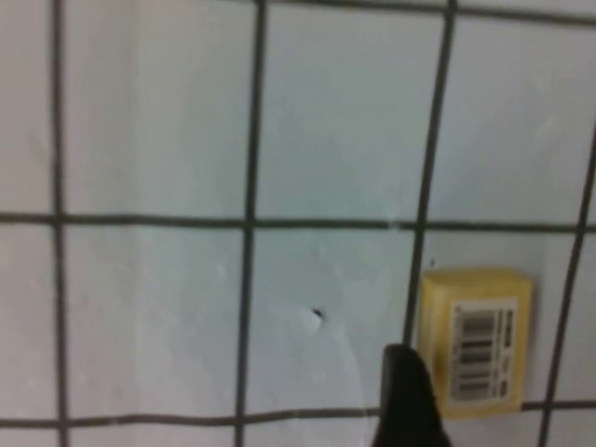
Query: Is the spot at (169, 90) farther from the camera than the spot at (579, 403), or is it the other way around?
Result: The spot at (579, 403).
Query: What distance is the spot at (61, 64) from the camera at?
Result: 21.6 cm.
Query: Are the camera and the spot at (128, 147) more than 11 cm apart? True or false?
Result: True.
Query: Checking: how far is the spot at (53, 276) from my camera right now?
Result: 23.6 cm.
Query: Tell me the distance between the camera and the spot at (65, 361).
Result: 24.5 cm.
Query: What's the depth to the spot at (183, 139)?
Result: 22.9 cm.
